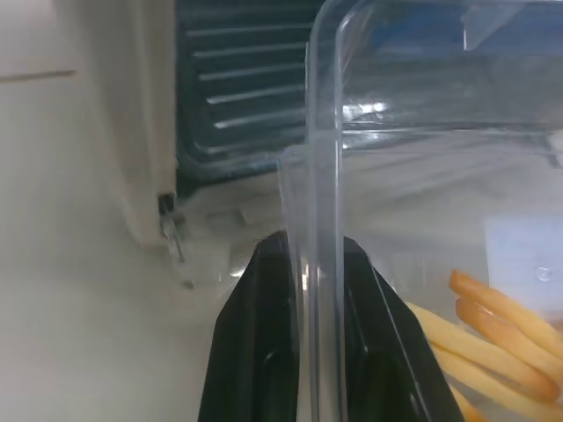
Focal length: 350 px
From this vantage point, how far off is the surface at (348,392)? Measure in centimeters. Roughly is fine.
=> 6 cm
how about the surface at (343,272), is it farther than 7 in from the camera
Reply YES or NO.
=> NO
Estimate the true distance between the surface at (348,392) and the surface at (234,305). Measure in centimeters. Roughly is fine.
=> 3 cm
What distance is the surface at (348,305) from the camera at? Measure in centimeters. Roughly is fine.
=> 7 cm
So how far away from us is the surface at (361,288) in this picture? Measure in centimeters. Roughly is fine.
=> 7 cm
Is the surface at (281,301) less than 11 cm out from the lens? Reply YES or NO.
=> YES
